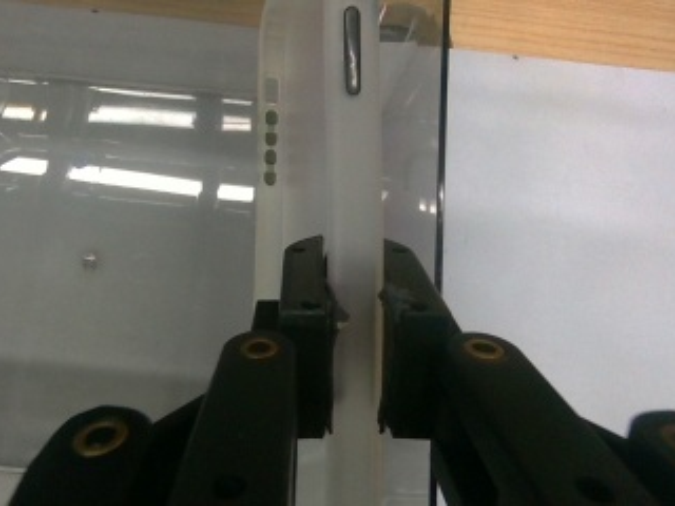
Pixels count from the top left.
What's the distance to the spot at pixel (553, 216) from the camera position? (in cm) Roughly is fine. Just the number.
21
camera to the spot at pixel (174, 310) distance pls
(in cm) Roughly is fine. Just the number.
19
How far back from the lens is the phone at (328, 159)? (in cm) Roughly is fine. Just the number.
8
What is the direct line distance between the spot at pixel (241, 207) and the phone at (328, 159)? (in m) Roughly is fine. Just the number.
0.12
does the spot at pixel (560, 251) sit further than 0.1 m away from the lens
Yes
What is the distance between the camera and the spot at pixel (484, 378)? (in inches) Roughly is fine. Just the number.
3
